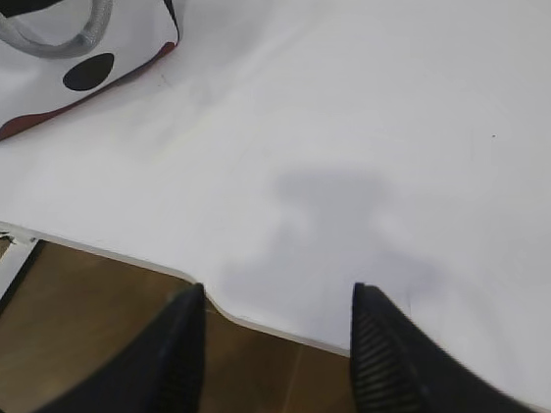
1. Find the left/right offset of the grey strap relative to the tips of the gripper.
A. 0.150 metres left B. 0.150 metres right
A.
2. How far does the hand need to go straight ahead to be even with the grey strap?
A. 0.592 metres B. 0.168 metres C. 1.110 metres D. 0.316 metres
D.
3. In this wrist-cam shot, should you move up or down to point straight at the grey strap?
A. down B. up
B.
